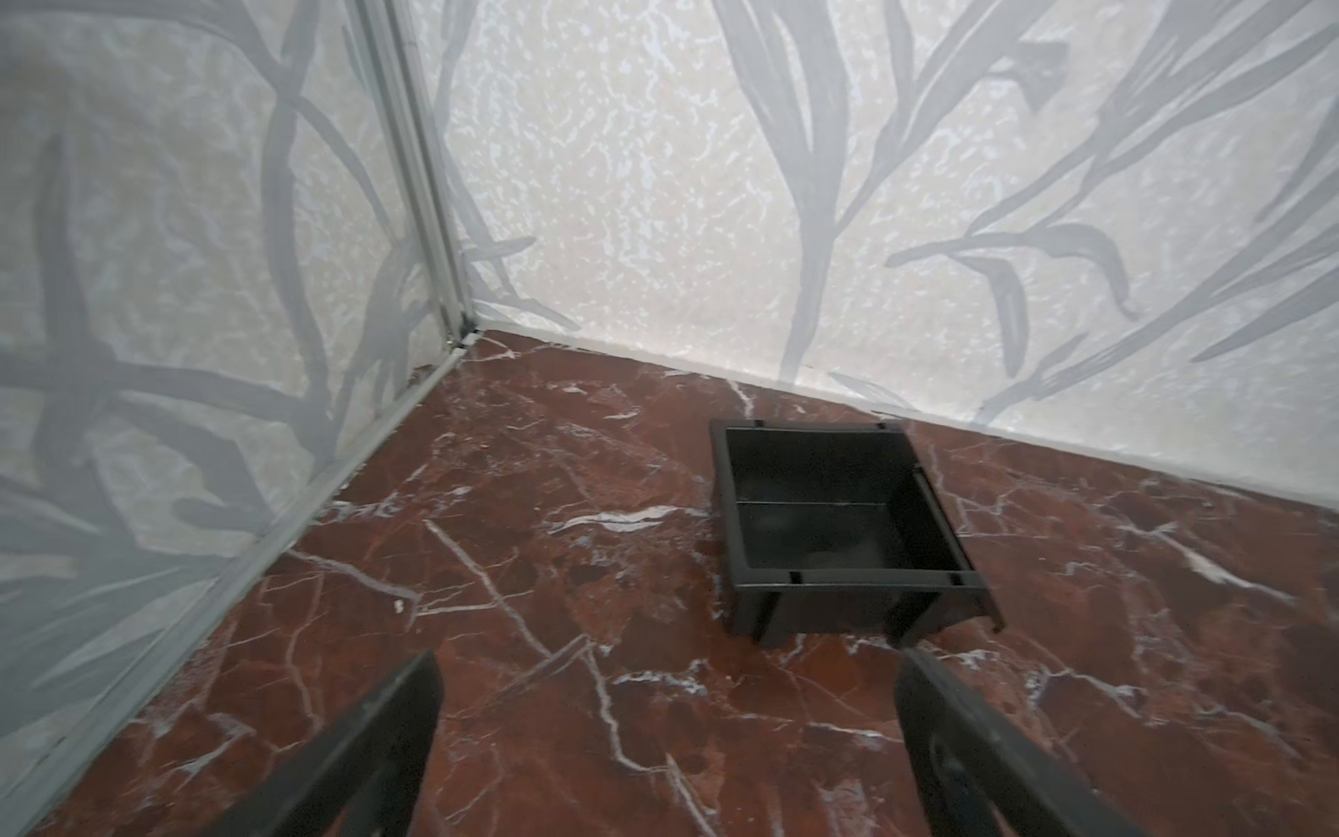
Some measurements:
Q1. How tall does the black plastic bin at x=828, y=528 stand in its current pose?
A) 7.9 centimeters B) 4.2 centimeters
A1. A) 7.9 centimeters

